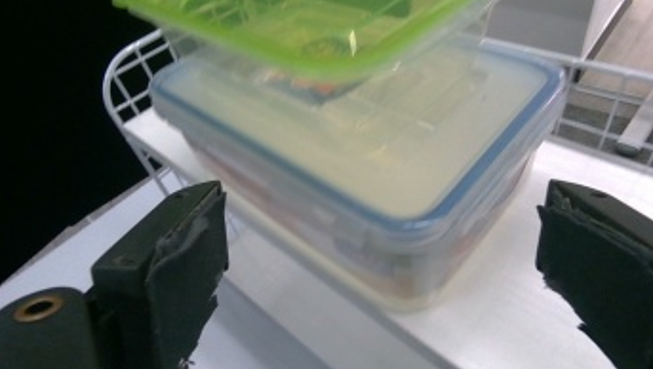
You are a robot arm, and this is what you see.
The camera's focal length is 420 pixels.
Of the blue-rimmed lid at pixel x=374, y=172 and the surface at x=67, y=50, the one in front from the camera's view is the blue-rimmed lid at pixel x=374, y=172.
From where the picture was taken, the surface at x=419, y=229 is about fourteen centimetres away.
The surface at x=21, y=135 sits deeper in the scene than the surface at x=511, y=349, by eighty-three centimetres.
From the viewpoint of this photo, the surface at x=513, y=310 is eighteen centimetres away.
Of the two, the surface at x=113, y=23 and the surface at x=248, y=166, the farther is the surface at x=113, y=23.
